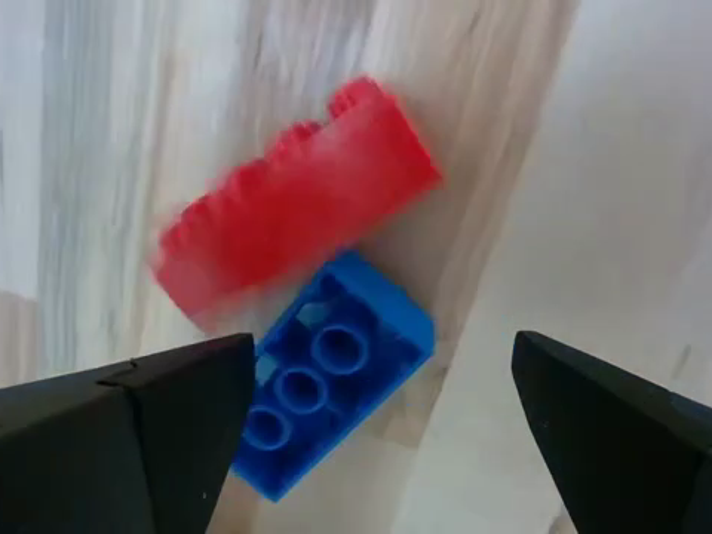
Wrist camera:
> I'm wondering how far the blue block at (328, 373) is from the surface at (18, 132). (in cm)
About 12.2 centimetres.
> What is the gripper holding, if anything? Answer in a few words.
Nothing
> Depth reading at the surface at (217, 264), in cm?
About 11.4 centimetres.
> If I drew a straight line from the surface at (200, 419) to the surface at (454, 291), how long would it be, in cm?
About 8.2 centimetres.
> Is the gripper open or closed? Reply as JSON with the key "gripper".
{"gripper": "open"}
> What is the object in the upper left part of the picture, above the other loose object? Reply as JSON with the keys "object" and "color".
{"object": "toy building brick", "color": "red"}
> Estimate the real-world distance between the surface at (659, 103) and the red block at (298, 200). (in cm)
About 8.9 centimetres.
